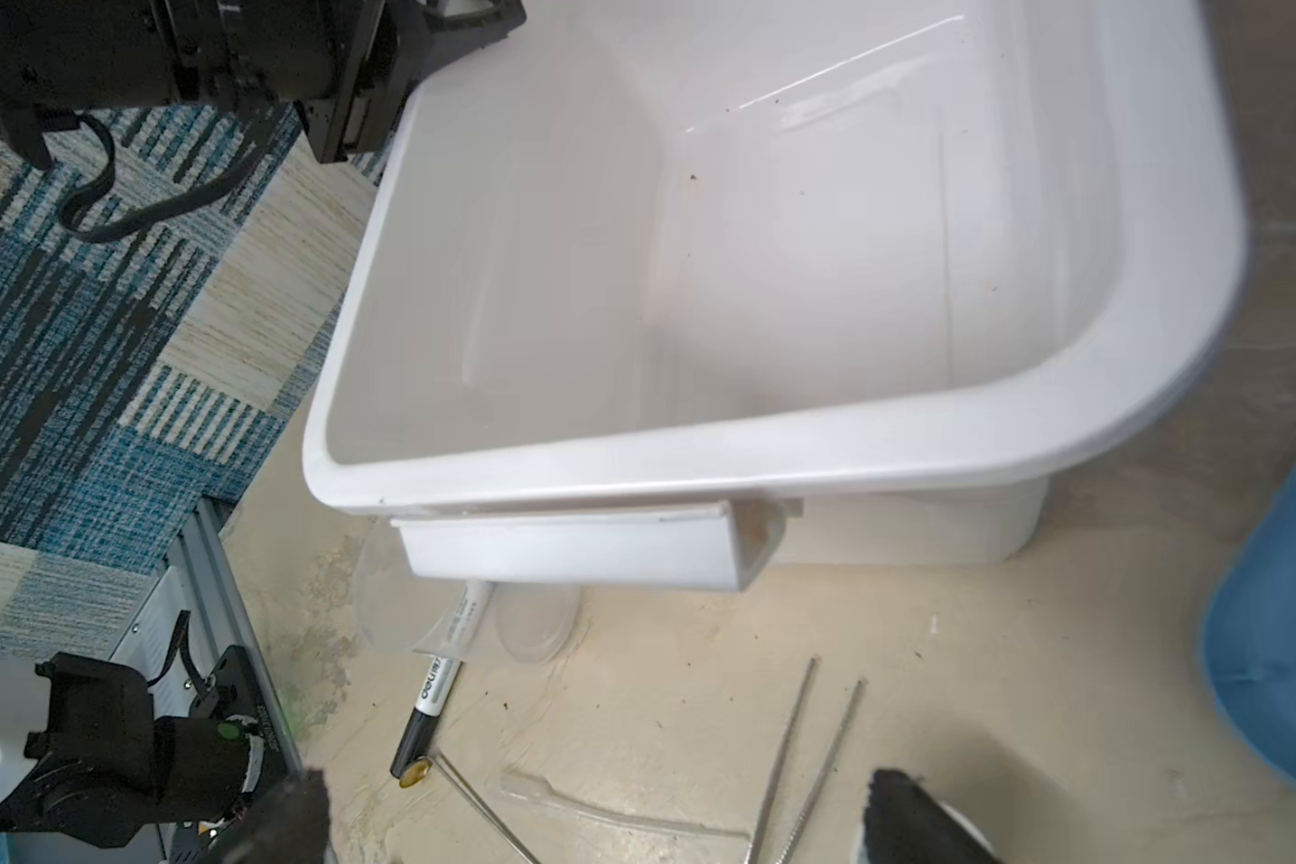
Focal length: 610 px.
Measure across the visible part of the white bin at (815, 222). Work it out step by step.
Actual span ~ 24.4 cm
Opposite edges: (363, 246), (1244, 246)
Span in pixels = 1244 - 363 = 881 px
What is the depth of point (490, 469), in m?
0.160
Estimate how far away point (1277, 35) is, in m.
0.240
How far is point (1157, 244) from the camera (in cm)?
9.3
